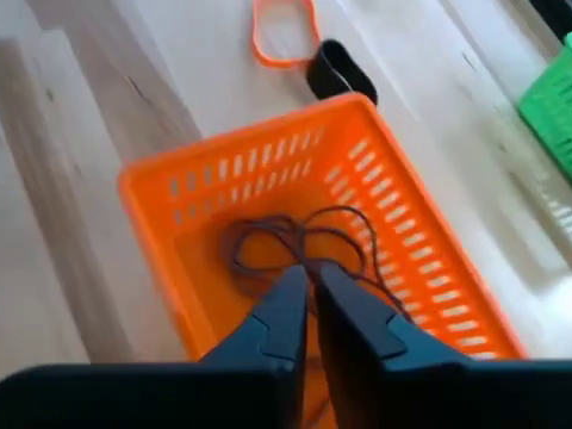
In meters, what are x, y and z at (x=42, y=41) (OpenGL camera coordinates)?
(-0.131, 0.093, -0.204)

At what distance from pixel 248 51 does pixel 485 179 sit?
17.2cm

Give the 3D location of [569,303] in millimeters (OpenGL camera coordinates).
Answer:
(172, -54, -237)

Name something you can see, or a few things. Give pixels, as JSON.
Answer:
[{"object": "thick black band", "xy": [340, 69]}]

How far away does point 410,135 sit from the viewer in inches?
9.81

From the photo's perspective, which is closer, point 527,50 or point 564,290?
point 564,290

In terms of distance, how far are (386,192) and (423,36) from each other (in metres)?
0.172

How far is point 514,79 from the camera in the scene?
29.6 cm

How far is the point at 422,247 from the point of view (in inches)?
6.73

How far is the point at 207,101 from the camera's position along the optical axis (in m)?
0.218

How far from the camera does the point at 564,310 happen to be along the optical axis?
234 mm

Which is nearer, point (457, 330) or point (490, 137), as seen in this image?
point (457, 330)

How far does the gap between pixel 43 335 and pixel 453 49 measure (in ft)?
1.028

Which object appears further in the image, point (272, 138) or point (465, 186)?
point (465, 186)

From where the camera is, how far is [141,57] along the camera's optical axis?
0.709 ft

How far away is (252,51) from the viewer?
238 mm

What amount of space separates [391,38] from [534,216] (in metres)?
0.155

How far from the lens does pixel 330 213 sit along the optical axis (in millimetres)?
208
